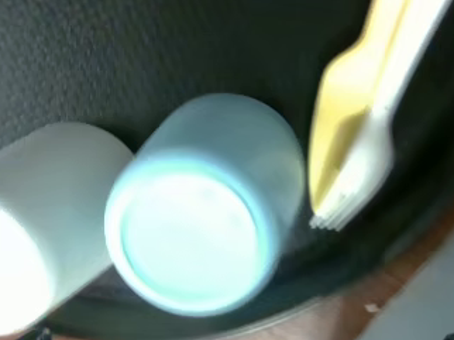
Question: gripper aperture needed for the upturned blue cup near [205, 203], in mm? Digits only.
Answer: 55

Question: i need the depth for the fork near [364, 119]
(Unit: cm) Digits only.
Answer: 20.1

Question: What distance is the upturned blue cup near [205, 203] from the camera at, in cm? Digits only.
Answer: 13.9

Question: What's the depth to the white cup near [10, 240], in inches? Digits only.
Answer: 5.9

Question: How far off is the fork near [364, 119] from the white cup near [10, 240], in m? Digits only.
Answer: 0.147

